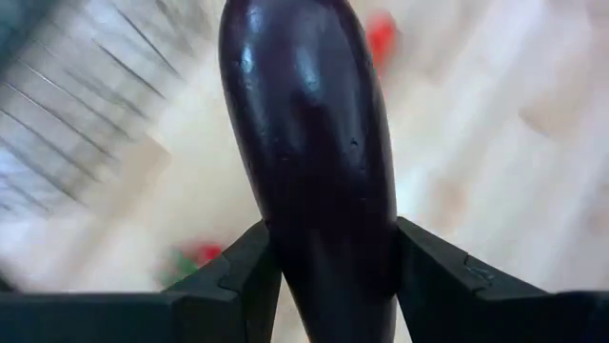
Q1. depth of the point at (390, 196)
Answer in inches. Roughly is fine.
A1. 3

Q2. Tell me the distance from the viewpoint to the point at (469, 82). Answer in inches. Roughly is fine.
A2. 13

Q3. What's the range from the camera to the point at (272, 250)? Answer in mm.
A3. 84

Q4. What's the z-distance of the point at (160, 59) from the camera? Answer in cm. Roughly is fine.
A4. 35

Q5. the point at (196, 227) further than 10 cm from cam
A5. yes

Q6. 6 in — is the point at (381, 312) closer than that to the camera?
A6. yes

